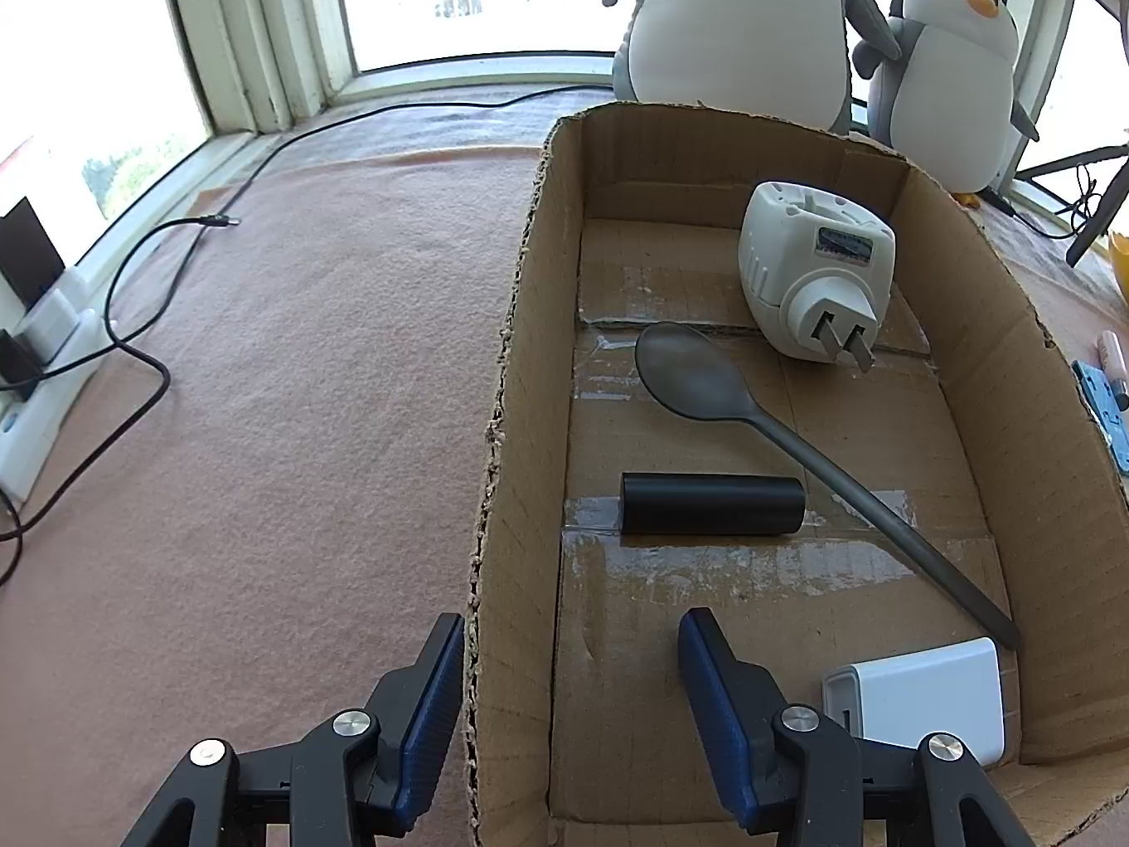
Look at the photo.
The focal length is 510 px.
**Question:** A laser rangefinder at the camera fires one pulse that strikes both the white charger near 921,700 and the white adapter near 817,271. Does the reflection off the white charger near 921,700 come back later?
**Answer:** No.

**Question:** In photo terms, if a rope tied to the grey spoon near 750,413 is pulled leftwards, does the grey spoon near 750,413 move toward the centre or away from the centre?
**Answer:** Toward the centre.

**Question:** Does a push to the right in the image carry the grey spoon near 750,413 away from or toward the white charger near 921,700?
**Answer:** Toward.

